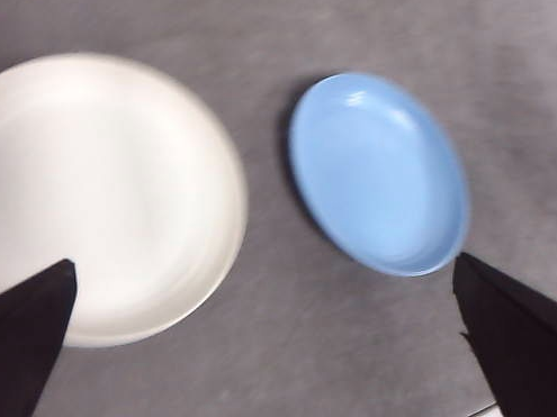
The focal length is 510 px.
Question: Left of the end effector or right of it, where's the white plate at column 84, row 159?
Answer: left

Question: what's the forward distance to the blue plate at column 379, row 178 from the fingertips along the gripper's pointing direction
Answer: 34.6 centimeters

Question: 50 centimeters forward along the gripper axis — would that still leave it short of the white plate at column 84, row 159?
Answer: no

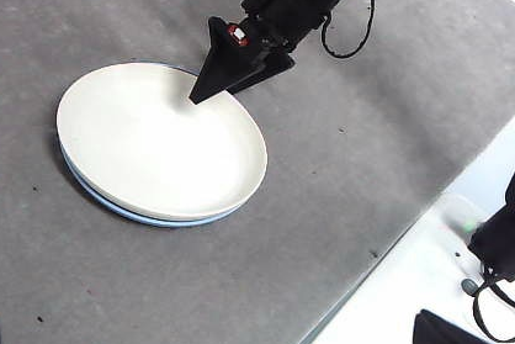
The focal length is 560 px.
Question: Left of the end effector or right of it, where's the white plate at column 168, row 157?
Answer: left

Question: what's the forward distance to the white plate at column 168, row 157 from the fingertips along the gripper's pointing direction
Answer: 41.7 centimeters

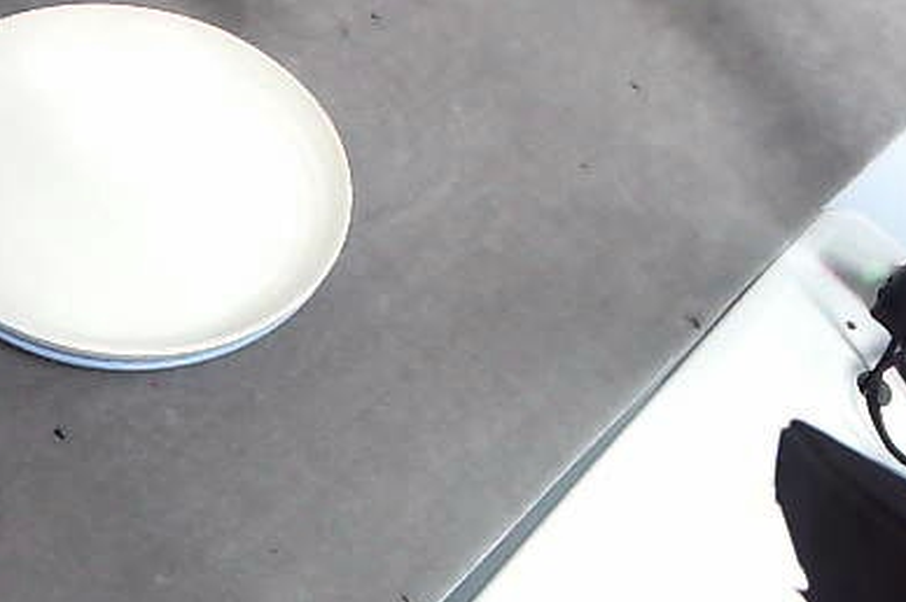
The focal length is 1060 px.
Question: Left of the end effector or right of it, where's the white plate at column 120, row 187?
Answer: left

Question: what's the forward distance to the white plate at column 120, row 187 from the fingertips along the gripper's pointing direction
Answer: 36.6 centimeters

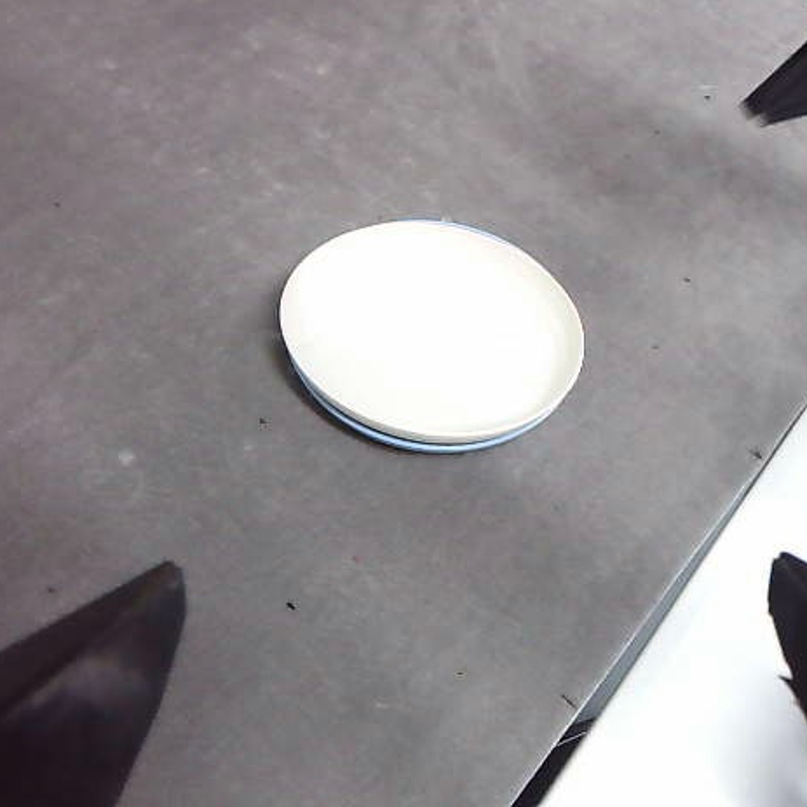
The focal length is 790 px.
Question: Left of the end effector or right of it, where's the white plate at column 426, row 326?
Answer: left

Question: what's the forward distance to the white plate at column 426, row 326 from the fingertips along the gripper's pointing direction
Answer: 42.8 centimeters

